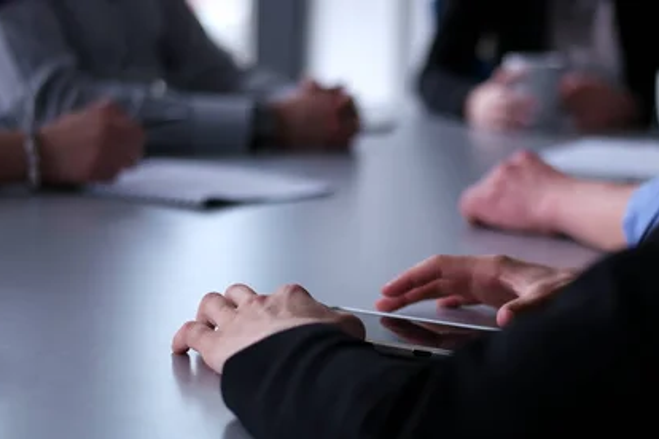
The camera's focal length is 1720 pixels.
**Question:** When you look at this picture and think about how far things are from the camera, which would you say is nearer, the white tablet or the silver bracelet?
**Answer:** white tablet

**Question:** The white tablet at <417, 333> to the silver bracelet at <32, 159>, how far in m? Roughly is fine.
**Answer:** 0.7

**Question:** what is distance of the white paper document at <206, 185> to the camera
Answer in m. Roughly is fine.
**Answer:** 1.8

